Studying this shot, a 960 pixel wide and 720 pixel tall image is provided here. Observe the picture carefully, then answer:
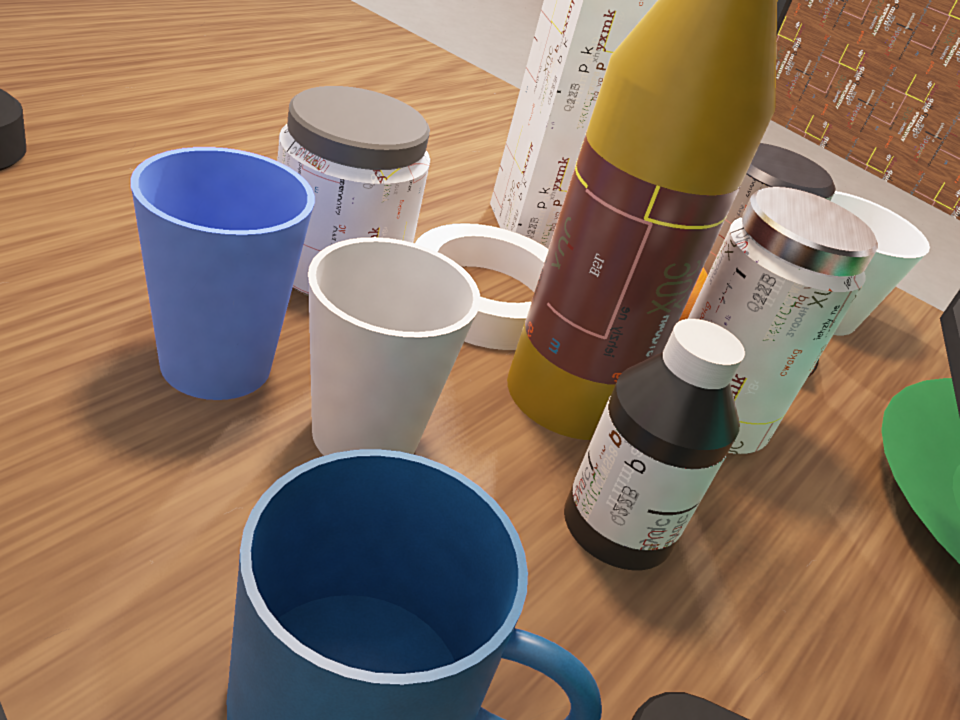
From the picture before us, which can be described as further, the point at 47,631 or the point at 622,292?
the point at 622,292

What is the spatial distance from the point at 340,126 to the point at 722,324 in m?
0.226

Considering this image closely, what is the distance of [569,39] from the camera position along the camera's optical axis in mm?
511

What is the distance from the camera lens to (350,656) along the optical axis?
0.318 meters

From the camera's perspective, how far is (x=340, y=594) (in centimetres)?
33.7

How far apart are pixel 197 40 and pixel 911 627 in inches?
28.69

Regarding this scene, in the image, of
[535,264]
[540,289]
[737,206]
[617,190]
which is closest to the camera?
[617,190]

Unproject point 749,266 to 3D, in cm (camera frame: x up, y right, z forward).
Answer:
(4.6, 13.2, 41.1)

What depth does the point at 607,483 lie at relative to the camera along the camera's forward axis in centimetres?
36.9

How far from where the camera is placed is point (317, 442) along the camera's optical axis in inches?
15.82

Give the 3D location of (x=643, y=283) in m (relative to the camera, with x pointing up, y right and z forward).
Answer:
(0.036, 0.077, 0.393)

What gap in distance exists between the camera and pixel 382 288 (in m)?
0.403

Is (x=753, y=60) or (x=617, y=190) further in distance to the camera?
(x=617, y=190)

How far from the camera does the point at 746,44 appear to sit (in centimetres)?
33.8

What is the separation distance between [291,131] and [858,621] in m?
0.378

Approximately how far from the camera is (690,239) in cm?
38.2

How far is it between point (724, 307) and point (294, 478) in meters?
0.249
